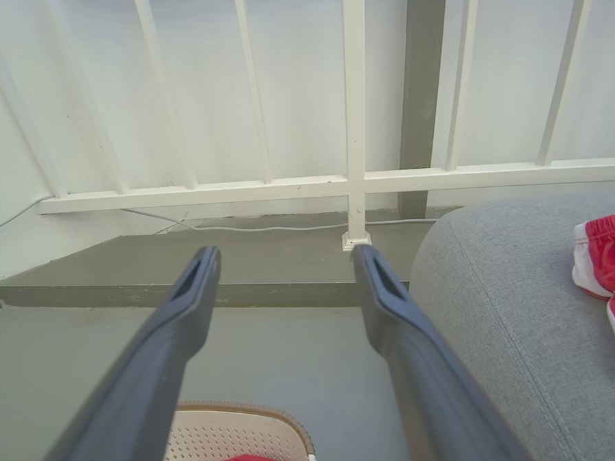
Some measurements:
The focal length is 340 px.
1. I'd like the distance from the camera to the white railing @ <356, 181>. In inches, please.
Depth: 30.0 inches.
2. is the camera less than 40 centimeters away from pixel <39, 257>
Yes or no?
no
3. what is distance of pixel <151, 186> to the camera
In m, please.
1.057 meters.
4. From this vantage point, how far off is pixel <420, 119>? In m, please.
Its depth is about 0.873 meters.
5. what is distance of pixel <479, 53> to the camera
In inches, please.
I'd estimate 32.9 inches.
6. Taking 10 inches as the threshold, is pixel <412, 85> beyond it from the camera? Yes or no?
yes
